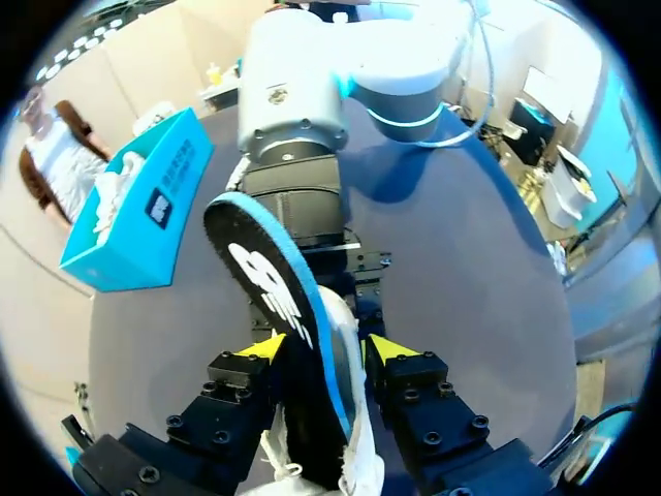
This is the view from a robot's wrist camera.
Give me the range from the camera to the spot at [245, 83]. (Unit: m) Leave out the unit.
0.135
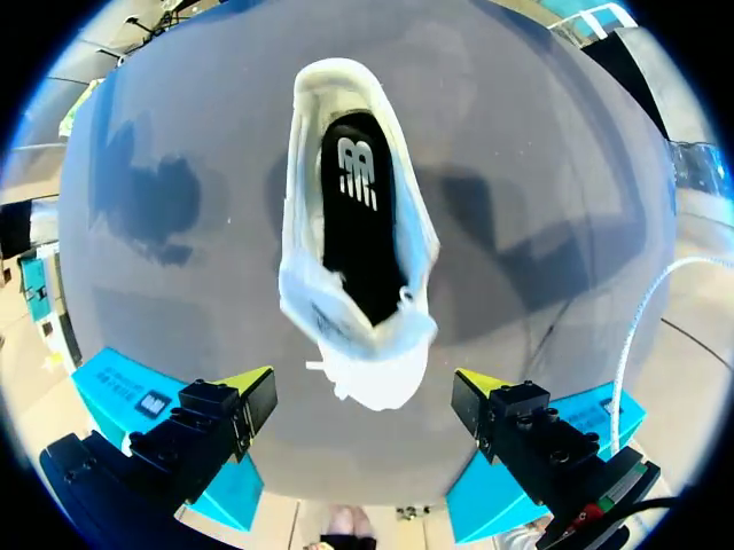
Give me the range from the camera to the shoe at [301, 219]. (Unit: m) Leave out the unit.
0.135
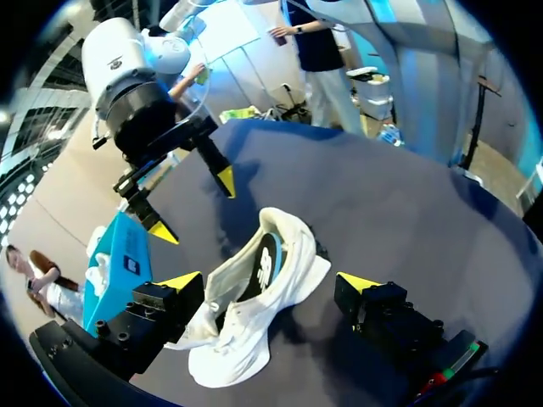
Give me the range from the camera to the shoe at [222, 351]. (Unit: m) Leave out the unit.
0.152
